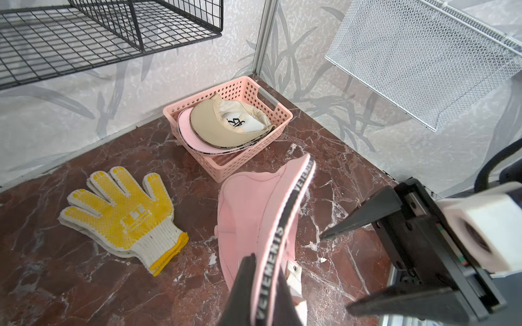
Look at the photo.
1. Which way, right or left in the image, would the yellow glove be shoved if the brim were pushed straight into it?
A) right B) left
B) left
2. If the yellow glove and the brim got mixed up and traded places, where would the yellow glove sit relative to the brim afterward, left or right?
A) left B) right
B) right
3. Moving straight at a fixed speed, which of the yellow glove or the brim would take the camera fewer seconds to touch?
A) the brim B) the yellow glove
A) the brim
